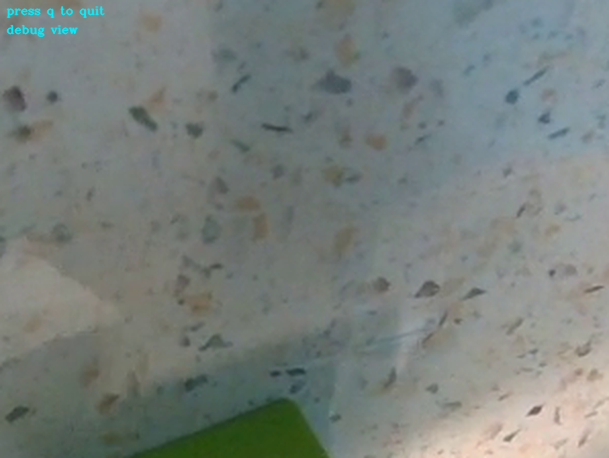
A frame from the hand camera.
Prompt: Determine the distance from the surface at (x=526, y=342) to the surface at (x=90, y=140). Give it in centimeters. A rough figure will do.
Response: 7 cm

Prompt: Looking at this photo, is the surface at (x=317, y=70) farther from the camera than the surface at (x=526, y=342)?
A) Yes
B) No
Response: B

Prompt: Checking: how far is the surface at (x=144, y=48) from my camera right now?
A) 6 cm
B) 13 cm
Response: A

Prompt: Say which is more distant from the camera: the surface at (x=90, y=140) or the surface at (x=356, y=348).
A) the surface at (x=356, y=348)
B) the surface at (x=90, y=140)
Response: A

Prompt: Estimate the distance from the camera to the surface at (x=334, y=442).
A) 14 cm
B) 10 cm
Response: B

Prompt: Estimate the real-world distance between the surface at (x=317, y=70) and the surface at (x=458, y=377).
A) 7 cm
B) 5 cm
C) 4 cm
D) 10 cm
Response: B

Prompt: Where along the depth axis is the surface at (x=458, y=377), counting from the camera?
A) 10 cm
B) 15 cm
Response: A

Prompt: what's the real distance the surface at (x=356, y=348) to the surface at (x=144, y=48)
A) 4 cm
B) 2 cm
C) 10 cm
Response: A

